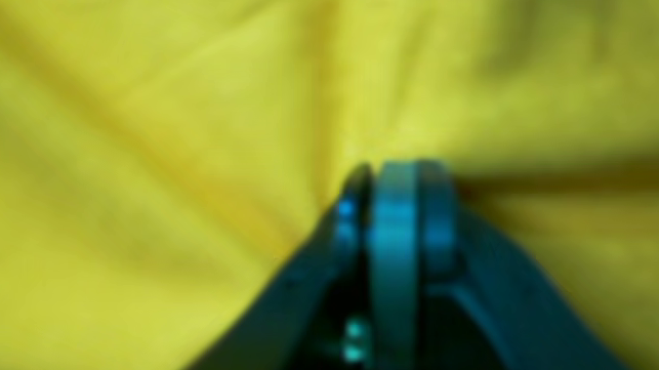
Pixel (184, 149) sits 14 cm from the camera.
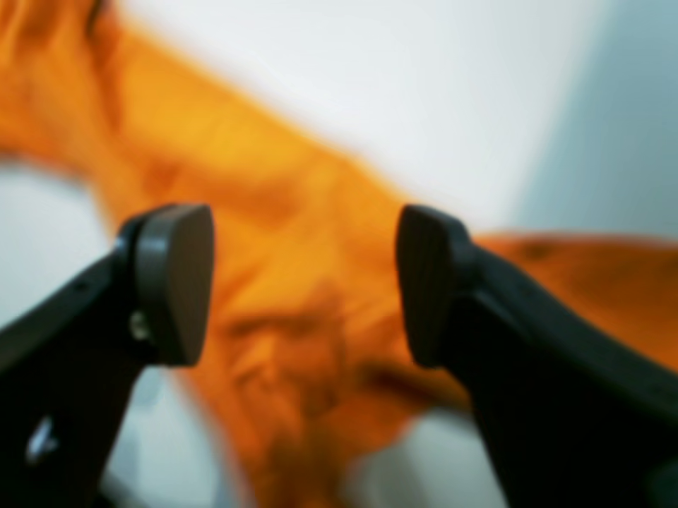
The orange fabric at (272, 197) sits 22 cm from the camera.
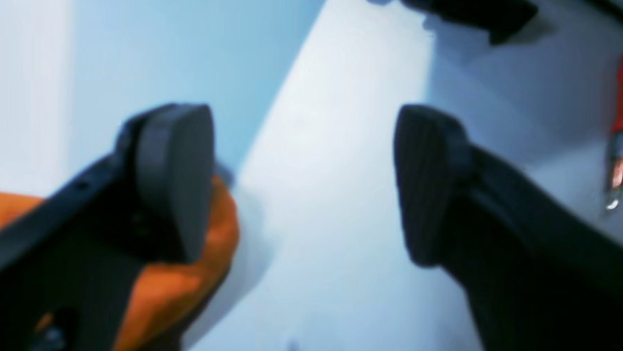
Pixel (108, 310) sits 8 cm from the camera.
